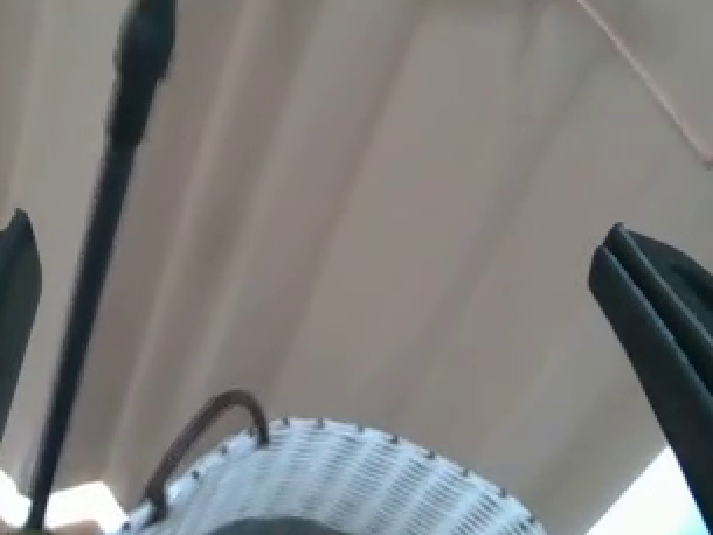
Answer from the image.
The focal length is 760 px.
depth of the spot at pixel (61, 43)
Maybe 68.9 cm.

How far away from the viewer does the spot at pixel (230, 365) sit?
Close to 97.3 cm.

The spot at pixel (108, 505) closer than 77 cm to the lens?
No

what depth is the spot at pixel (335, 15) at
Depth: 72.1 cm.

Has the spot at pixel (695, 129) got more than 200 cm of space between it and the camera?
No

